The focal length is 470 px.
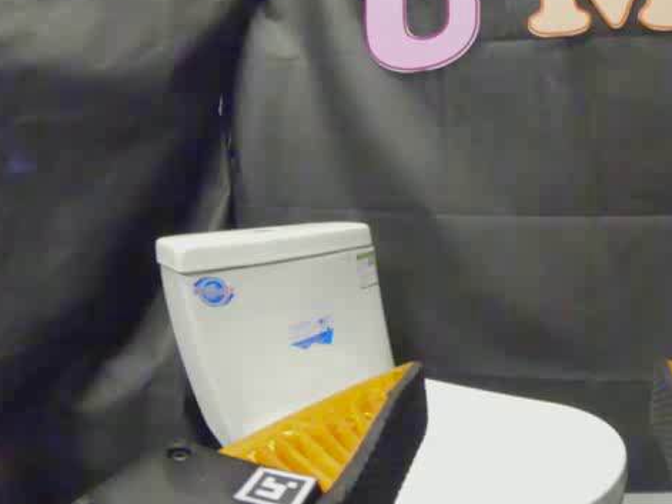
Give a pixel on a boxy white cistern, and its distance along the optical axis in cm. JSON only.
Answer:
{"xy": [276, 321], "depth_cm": 67.3}

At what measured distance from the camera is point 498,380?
2.903ft

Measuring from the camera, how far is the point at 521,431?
51.3 cm

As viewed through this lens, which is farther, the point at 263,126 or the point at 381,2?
the point at 263,126

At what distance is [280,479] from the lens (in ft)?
0.29

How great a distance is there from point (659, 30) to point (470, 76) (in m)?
0.37

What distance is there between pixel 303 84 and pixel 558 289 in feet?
2.42

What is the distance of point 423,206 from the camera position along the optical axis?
89.9cm

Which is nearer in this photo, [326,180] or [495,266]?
[495,266]

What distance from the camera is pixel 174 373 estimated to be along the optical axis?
809 millimetres

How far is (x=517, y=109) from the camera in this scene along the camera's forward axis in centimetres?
75.8

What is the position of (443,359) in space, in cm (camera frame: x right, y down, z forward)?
(20.7, 25.7, 94.0)

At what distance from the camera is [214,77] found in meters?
1.00

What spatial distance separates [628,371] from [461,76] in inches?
28.89

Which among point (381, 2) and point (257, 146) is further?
point (257, 146)

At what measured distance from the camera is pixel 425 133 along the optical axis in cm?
86.8

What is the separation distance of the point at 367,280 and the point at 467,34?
1.793ft

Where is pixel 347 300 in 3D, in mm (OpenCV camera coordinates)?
(15, 87, 747)
